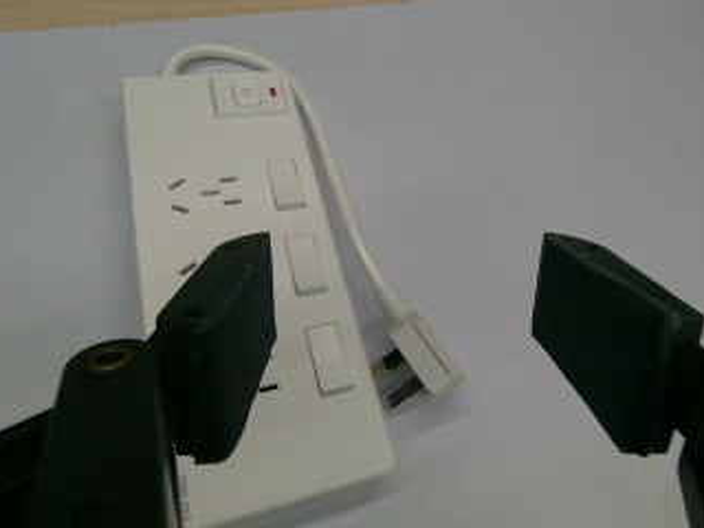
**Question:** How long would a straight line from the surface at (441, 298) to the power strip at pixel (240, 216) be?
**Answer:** Between the surface at (441, 298) and the power strip at pixel (240, 216), the distance is 10.7 cm.

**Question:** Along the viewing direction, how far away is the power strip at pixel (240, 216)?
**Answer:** From the lens, the power strip at pixel (240, 216) is about 22.2 cm away.

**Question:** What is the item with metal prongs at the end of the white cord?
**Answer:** A power plug

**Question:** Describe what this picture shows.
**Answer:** A white power strip with several switches lies on a pale surface with its cord and plug beside it, while two dark gripper fingers reach in from the sides.

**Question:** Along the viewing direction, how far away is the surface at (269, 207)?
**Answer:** The range from the camera to the surface at (269, 207) is 22.6 cm.

